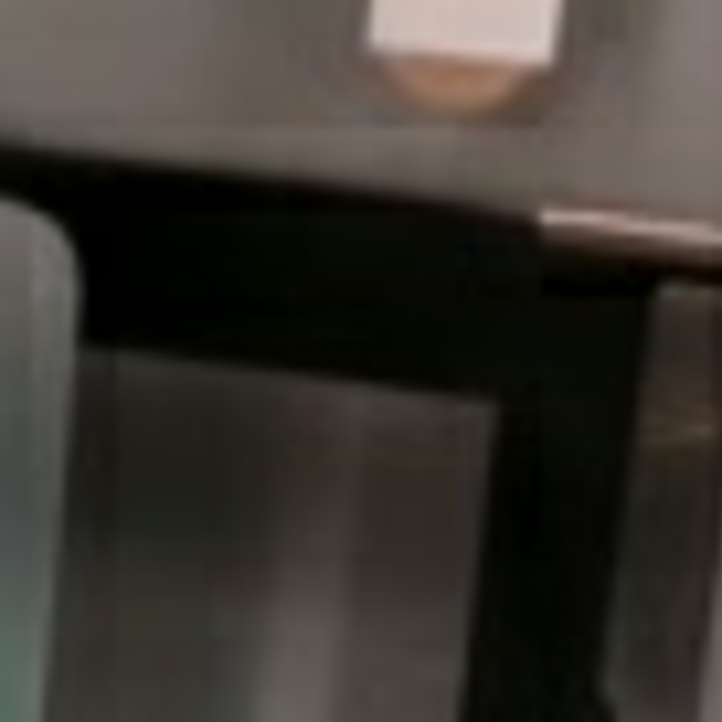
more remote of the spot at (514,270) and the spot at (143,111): spot at (143,111)
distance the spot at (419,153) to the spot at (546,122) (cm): 2.0
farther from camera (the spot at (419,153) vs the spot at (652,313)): spot at (419,153)
